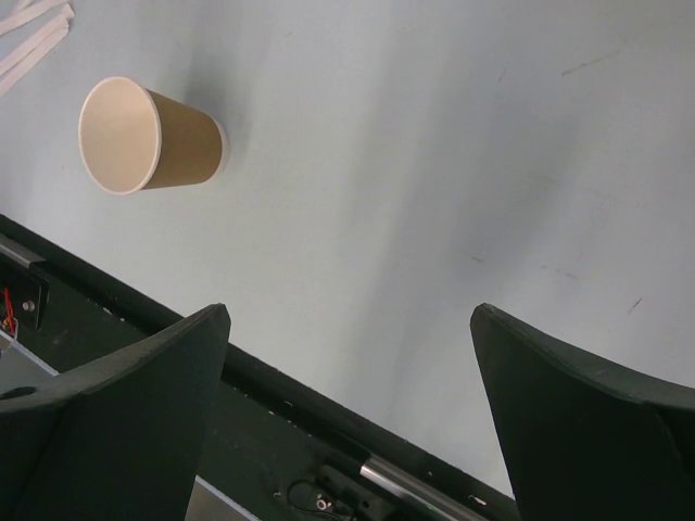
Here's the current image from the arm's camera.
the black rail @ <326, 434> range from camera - 38.6 centimetres
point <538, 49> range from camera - 27.7 centimetres
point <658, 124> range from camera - 25.5 centimetres
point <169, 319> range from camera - 45.2 centimetres
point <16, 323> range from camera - 55.8 centimetres
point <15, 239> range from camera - 55.5 centimetres
